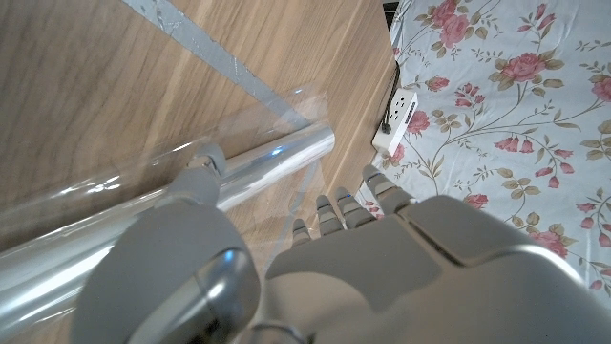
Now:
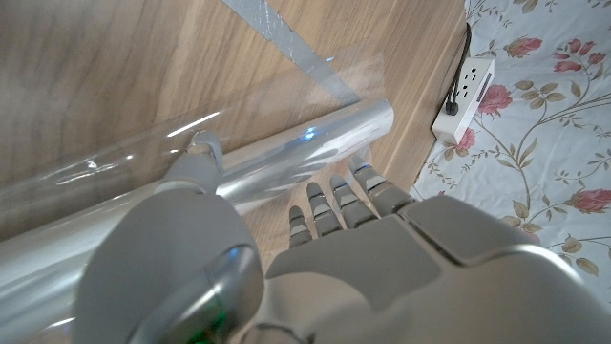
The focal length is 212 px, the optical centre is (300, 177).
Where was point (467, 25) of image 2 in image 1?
[396, 63]
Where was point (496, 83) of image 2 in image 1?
[420, 109]
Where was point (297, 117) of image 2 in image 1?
[258, 139]
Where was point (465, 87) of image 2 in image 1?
[396, 112]
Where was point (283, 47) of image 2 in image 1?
[247, 88]
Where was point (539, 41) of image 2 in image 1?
[447, 81]
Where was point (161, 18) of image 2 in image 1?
[155, 74]
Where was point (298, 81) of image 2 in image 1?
[259, 112]
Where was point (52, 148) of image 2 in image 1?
[63, 170]
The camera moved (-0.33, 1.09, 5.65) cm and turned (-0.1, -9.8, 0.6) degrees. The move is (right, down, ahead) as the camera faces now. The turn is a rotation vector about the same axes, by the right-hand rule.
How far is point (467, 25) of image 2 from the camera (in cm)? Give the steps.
Match in image 1: (396, 63)
Lens distortion: small, but non-square pixels can throw off triangulation
Estimated depth ≈ 37.1 cm
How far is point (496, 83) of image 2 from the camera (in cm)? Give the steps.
Match in image 1: (420, 109)
Lens distortion: small, but non-square pixels can throw off triangulation
Estimated depth ≈ 43.3 cm
